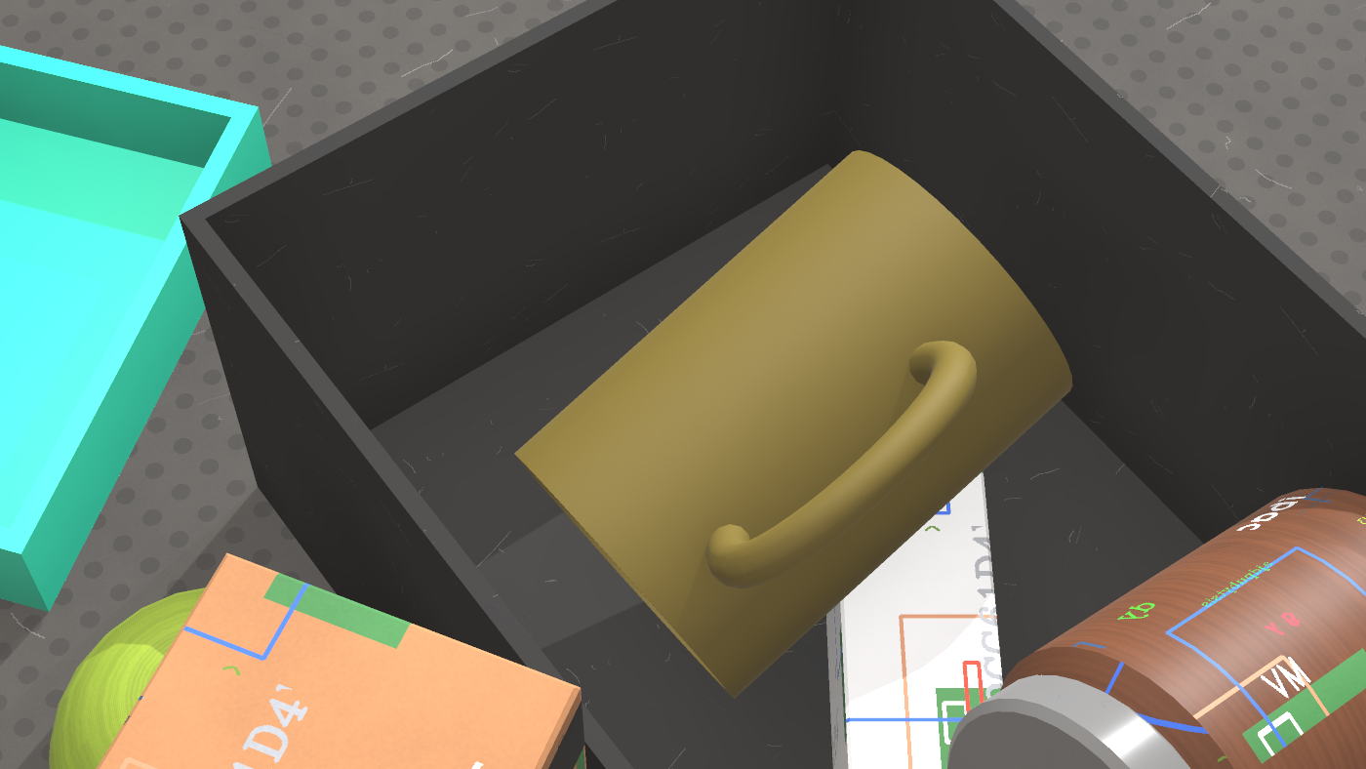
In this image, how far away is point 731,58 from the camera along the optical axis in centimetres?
60.3

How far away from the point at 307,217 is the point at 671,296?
14.1 cm

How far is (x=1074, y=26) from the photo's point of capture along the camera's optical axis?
71.1 cm

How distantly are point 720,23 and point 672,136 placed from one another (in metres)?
0.038

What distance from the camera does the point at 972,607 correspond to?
0.540m

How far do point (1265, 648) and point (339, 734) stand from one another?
0.209 meters

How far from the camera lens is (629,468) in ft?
1.661

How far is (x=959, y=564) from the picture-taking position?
54.7cm

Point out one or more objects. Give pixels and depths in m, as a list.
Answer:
- mug (800, 416): 0.505 m

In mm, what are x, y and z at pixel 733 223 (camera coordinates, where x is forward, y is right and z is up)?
(662, 15, 47)

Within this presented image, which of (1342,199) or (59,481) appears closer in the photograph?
(59,481)

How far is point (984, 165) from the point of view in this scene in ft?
1.963

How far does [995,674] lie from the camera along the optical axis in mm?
530

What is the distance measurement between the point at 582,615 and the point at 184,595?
0.367 ft

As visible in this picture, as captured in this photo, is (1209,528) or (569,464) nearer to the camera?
(569,464)

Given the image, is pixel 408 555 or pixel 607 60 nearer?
pixel 408 555

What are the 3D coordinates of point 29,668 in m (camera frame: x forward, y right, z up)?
(0.583, -0.170, -0.074)

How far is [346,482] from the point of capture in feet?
1.670
